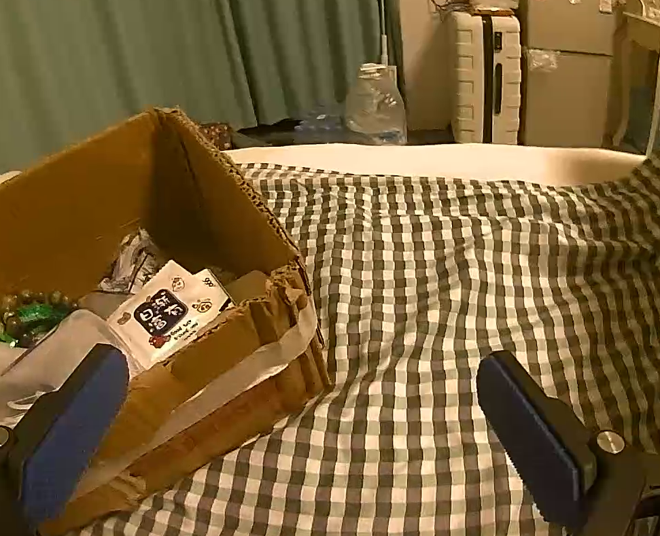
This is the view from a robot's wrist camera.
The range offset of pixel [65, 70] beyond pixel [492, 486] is 73.9 centimetres.
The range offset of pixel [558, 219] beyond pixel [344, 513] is 13.4 centimetres.
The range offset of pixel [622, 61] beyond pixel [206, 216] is 102.6 centimetres.
